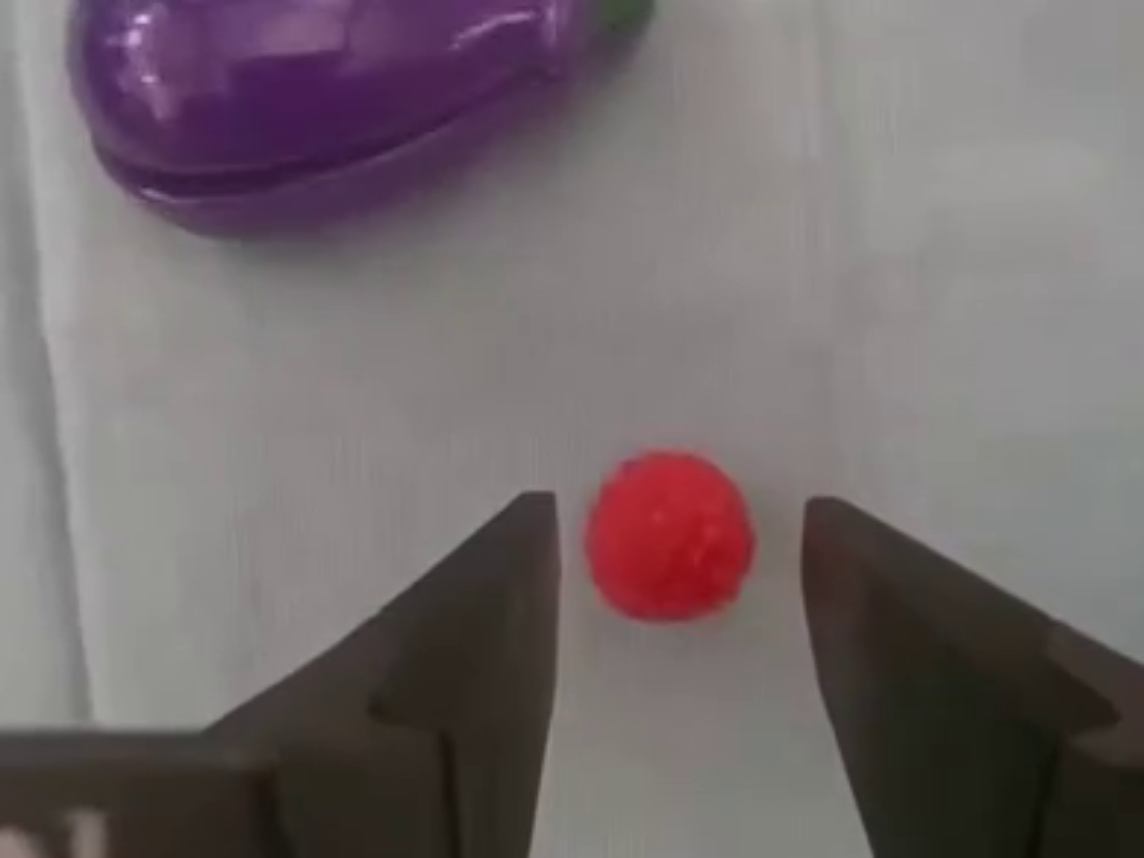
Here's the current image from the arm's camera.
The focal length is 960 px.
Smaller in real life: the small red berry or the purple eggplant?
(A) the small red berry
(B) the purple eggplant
A

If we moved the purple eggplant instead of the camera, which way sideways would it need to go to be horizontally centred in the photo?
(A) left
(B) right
B

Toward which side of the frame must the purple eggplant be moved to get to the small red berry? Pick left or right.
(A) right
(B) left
A

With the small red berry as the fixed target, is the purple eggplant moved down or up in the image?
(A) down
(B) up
A

